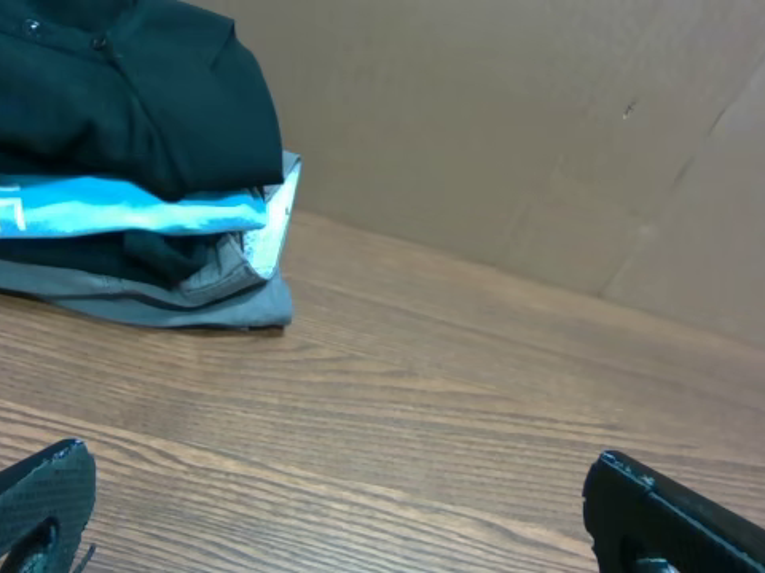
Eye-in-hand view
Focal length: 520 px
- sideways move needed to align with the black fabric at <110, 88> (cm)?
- 14.1 cm left.
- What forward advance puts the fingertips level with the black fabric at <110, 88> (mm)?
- Around 259 mm.
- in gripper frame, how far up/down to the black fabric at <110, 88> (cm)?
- 4.4 cm up.
